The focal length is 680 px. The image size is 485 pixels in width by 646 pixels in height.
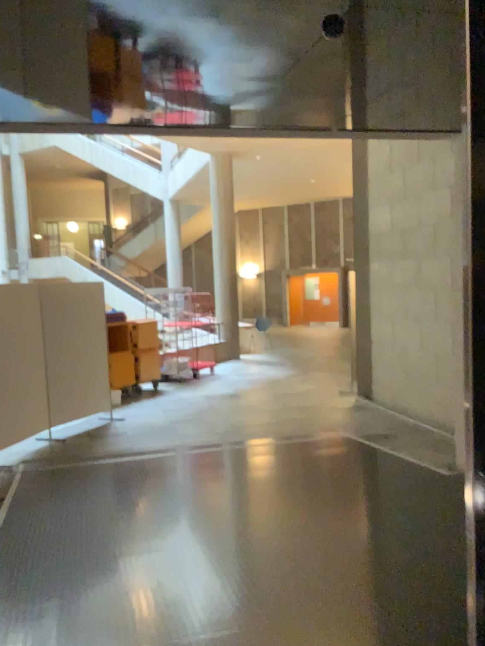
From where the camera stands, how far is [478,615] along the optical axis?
1108 mm

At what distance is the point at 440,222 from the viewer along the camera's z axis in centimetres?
118

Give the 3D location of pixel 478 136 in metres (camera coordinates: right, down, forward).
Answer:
(0.37, -0.29, 1.06)

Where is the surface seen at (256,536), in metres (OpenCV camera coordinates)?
(0.08, 1.29, 4.06)

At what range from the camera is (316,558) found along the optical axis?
12.3 ft

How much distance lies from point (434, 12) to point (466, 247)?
0.40m

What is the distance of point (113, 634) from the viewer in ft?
9.78

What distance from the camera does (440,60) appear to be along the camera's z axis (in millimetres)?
1139

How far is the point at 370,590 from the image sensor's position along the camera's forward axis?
10.8 ft

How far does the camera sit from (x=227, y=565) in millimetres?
3725

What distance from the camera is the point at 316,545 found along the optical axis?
3927mm

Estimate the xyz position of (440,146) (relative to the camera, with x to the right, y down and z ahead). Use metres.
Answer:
(0.34, -0.30, 1.16)

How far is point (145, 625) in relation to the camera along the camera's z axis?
306 cm
